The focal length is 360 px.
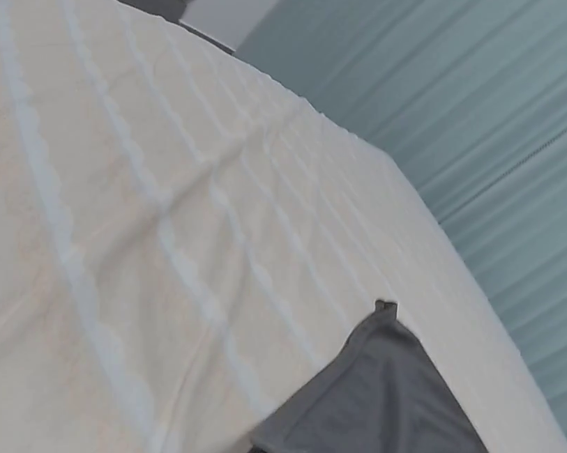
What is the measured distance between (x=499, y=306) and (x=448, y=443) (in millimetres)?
1375

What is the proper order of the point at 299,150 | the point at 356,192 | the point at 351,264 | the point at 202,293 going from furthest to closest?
the point at 356,192
the point at 299,150
the point at 351,264
the point at 202,293

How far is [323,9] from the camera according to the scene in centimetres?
193.4

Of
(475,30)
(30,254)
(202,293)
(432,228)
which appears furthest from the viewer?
(475,30)

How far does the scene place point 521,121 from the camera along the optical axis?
140.4cm

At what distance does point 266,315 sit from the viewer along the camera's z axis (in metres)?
0.258

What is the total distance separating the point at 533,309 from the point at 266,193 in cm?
152.5

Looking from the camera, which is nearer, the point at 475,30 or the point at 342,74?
the point at 475,30

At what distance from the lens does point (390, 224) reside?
0.695 m

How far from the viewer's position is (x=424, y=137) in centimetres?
163.7

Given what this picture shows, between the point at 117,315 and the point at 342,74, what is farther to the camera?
the point at 342,74

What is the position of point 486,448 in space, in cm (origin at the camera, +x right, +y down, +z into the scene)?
(26.6, 27.7, 36.8)

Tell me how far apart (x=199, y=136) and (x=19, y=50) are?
0.177m

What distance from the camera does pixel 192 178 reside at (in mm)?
298

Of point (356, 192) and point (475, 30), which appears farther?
point (475, 30)

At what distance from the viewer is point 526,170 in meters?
1.391

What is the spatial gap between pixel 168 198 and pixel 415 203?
3.430 ft

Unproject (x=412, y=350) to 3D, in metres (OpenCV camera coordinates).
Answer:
(0.150, 0.140, 0.385)

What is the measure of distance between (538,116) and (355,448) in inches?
66.31

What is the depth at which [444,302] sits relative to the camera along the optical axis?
2.148ft

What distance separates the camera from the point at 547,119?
1.344m

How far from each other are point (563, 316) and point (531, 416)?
0.818 m

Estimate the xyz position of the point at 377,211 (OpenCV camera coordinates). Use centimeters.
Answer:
(18.0, -3.2, 68.9)
